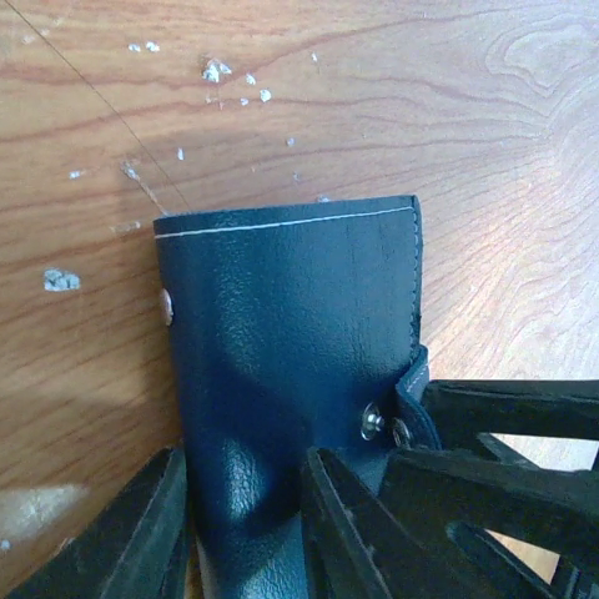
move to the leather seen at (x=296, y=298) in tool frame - right by 1.0 cm / up by 3.3 cm / forward by 1.2 cm
